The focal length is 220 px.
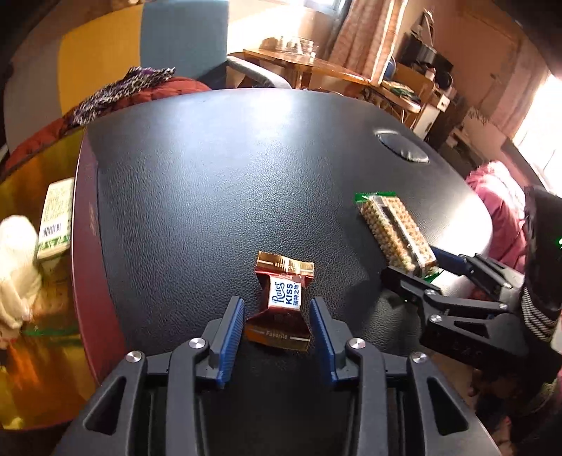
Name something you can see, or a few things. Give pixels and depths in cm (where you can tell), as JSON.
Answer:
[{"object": "black leather counter", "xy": [218, 175], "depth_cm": 20.7}, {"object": "barcoded green-and-white pack", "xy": [56, 218]}, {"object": "red-and-gold Ritter KISS chocolate", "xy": [282, 301], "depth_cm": 11.9}]

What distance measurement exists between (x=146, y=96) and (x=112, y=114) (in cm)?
16.6

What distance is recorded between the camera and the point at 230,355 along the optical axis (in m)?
0.081

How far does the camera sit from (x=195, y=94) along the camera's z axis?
1.112 feet

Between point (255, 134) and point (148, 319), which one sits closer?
point (148, 319)

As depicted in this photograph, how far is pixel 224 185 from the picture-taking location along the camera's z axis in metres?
0.200

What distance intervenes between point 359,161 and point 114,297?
32.5cm

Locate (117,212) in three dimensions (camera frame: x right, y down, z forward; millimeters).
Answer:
(-147, -30, 159)

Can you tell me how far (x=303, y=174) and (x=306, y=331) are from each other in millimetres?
173

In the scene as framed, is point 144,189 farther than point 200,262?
Yes

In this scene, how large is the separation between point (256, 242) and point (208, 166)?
0.357 feet

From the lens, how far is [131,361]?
6.0cm

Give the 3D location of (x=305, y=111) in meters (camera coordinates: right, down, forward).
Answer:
(0.055, -0.257, 0.355)

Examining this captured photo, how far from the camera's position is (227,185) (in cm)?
20.0

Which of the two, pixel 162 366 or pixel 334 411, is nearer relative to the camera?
pixel 162 366

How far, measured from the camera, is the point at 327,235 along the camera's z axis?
0.616 ft

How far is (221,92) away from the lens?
0.358 m

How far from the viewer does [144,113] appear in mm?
275
